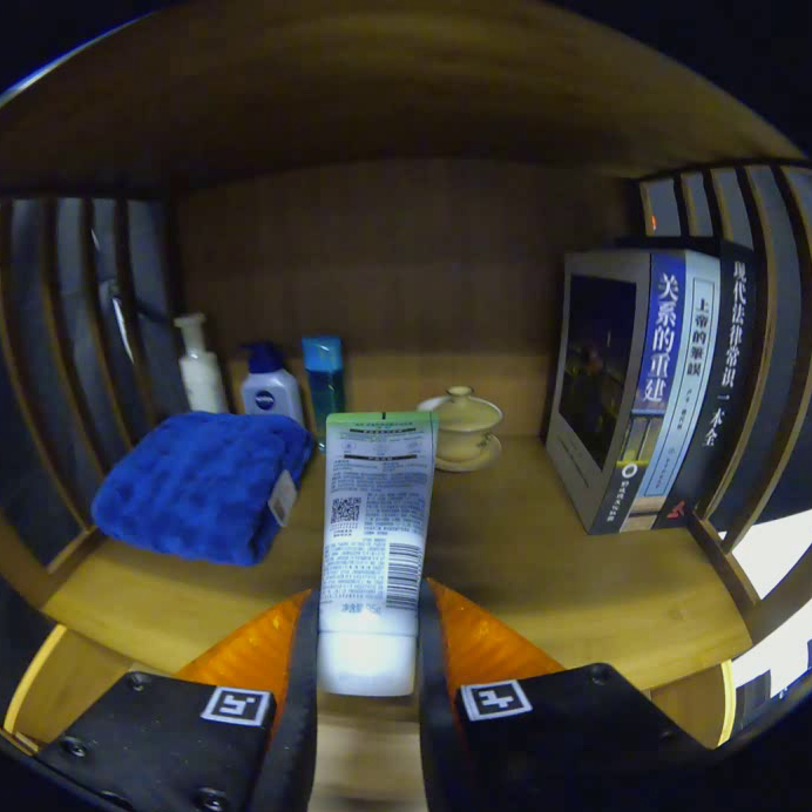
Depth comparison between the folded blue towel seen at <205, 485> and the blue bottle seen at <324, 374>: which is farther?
The blue bottle
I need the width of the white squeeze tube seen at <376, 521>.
Roughly 3.5cm
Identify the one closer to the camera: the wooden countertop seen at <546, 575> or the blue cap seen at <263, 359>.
The wooden countertop
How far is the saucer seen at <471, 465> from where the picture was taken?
Roughly 36.7cm
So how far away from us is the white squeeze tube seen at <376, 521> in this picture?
Roughly 12.9cm
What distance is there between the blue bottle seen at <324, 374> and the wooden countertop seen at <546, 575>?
Roughly 30.4cm
